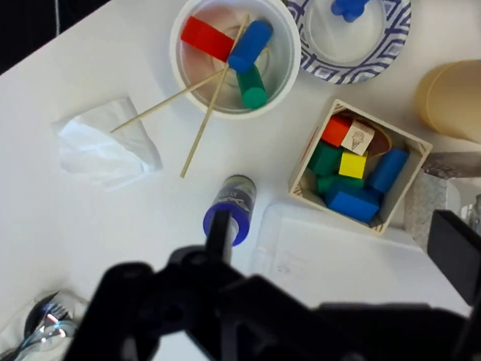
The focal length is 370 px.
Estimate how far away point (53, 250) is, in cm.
56.0
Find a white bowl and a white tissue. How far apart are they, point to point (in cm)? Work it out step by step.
White bowl: at (281, 55), depth ≈ 45.1 cm
White tissue: at (109, 158), depth ≈ 50.9 cm
Difference in the image plane ≈ 26.4 cm
Depth difference = 50.9 - 45.1 = 5.8 cm
Total distance = √(difference in the image plane² + depth difference²) = √(26.4² + 5.8²) = 27.0 cm
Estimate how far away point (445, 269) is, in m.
0.15
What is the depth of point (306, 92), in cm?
48.8
